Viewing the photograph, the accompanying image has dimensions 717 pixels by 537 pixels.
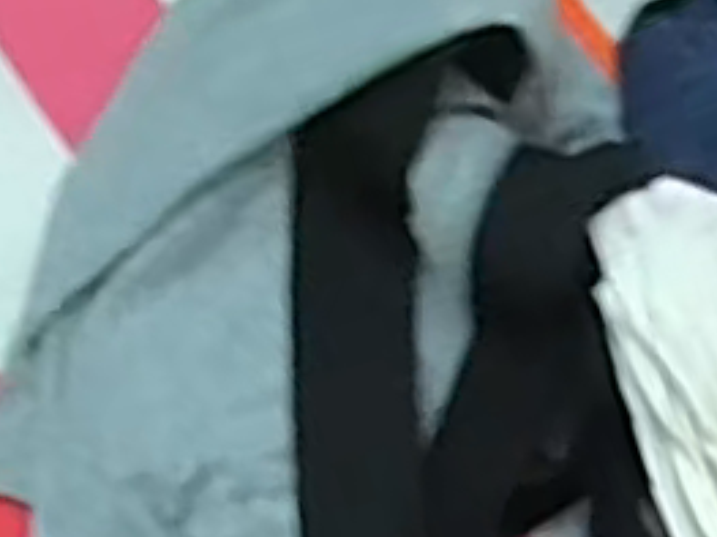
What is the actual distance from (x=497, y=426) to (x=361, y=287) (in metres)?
0.05

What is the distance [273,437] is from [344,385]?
0.074ft

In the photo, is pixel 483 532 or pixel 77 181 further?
pixel 77 181

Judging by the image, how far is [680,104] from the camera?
44.9 centimetres

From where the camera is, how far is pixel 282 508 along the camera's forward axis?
41.8 centimetres

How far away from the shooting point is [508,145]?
426mm

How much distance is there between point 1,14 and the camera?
0.51 metres

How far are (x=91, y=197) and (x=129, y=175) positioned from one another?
0.046ft

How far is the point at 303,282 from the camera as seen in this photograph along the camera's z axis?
428 millimetres

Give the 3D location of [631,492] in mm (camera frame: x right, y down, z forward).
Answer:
(70, 57, 413)

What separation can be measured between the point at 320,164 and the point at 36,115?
0.12 m

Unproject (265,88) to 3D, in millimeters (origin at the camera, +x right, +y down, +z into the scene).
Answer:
(-24, -46, 427)

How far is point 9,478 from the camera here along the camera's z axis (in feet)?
1.47

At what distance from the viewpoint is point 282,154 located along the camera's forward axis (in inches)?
17.01

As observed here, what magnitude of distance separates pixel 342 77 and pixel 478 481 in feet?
0.35

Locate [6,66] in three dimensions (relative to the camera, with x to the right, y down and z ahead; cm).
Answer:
(-10.5, -6.0, 50.8)

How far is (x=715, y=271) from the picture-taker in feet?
1.34

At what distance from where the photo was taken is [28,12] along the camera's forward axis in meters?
0.51

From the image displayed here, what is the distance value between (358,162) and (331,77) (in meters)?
0.02
